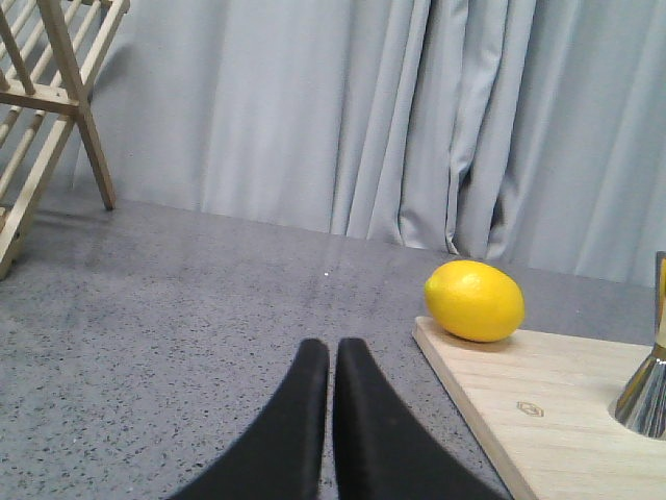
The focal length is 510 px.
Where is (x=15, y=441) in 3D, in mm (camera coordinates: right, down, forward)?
(-155, 103, 251)

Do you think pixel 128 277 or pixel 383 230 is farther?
pixel 383 230

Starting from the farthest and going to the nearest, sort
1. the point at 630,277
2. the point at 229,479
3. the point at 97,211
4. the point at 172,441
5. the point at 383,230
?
1. the point at 630,277
2. the point at 383,230
3. the point at 97,211
4. the point at 172,441
5. the point at 229,479

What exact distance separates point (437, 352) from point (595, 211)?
55.2cm

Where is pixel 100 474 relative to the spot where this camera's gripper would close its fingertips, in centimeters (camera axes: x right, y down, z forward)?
(-10.8, 8.1, 12.4)

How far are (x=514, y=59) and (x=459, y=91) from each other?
0.087 metres

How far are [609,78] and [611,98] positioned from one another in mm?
30

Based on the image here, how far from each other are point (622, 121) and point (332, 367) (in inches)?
27.24

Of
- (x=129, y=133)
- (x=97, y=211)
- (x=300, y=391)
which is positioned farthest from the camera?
(x=129, y=133)

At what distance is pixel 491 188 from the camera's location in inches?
30.54

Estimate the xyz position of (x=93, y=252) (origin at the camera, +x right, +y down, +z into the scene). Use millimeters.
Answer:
(-242, 24, 519)

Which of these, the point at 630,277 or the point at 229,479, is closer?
the point at 229,479

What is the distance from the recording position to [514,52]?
0.729 metres

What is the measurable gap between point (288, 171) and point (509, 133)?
0.329 meters

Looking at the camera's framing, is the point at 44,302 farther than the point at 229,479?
Yes

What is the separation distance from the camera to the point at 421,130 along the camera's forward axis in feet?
2.496

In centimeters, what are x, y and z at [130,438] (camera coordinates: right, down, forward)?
(-10.5, 10.8, 26.9)

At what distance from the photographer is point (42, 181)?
468 mm

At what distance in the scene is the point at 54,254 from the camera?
1.620 feet

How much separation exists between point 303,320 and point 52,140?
0.962ft

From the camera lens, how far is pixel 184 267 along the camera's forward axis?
0.527m

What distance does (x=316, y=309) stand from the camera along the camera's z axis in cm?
48.4

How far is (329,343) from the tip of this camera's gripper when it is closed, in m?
0.310

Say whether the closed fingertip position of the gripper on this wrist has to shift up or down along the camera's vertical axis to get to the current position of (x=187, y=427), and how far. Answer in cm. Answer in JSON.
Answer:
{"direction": "down", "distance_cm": 7.6}

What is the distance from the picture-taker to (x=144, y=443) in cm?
26.6

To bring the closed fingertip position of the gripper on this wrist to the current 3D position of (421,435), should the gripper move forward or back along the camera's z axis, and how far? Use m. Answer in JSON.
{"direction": "back", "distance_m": 0.039}

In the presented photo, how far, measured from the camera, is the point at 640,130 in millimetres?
787
